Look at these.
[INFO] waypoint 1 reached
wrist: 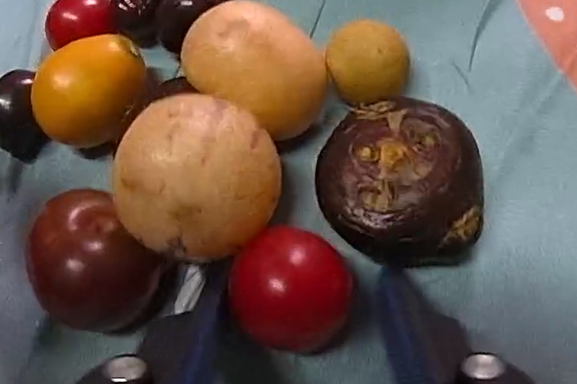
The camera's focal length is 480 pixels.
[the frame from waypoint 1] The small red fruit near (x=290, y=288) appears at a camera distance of 0.104 metres.
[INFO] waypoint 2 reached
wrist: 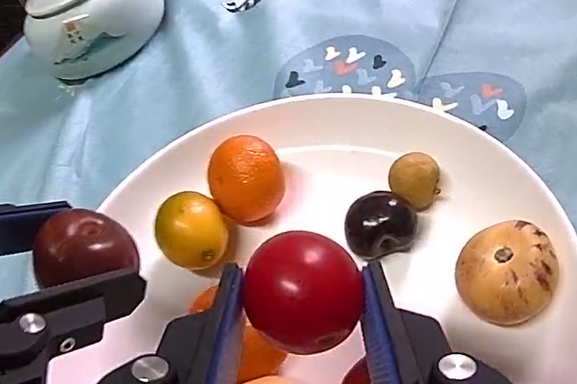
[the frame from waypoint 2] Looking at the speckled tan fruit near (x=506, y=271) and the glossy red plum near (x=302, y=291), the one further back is the speckled tan fruit.
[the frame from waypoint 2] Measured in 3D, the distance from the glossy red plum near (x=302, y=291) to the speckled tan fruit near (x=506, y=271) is 0.114 metres.
